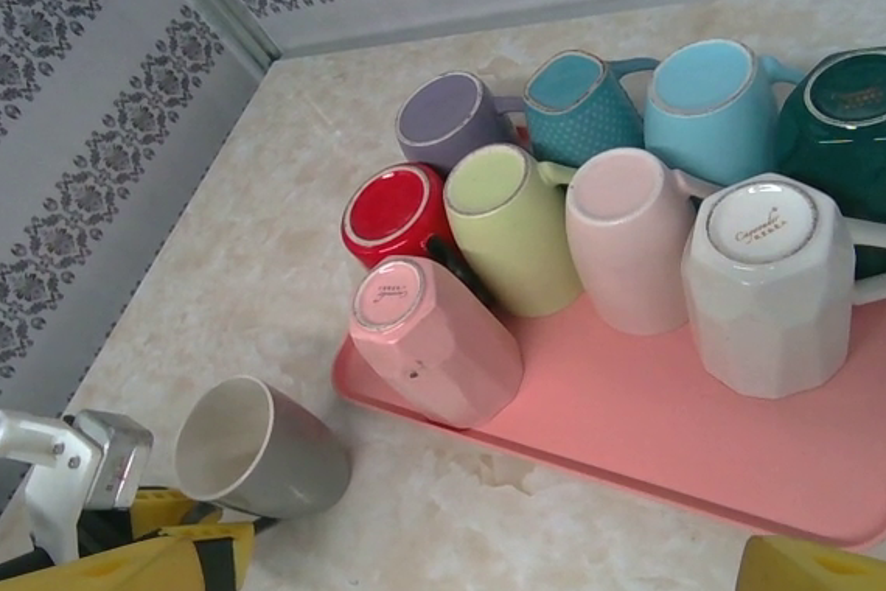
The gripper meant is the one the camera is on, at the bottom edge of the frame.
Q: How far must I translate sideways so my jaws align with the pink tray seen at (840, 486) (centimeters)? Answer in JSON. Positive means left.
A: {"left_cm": -19.1}
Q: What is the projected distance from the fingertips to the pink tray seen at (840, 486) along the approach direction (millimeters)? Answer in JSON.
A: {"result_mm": 176}
